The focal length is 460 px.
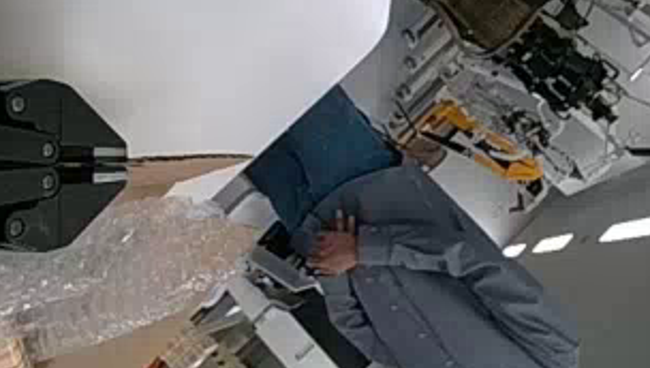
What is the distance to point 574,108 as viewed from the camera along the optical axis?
9.064 feet

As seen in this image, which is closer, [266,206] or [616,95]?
[266,206]

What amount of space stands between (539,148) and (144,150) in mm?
4162

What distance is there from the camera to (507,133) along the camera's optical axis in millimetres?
4278

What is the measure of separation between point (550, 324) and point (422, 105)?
4419 mm

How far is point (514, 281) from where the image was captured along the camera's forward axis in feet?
3.18

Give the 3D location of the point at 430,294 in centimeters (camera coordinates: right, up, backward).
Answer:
(23.2, -24.2, -103.4)

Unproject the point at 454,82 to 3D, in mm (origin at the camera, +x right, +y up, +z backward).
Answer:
(1362, 1078, -4879)

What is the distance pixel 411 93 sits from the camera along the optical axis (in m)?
4.45

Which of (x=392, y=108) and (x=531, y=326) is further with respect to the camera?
(x=392, y=108)

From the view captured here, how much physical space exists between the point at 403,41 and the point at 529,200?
333.2 centimetres

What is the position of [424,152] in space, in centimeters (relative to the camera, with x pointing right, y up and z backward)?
(99.2, 31.5, -465.8)

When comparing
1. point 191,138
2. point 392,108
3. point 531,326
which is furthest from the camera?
point 392,108

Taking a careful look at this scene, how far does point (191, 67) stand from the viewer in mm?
380

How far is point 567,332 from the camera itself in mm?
973

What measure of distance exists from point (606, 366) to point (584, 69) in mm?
2392

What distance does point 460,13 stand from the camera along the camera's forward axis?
6.373ft

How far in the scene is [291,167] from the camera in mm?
1177

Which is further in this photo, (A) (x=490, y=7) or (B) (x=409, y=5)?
(B) (x=409, y=5)

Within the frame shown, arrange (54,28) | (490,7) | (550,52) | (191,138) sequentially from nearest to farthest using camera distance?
(54,28), (191,138), (490,7), (550,52)

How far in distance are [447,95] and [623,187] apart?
289.2cm

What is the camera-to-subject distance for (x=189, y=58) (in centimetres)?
37.1

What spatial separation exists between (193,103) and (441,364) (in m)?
0.92
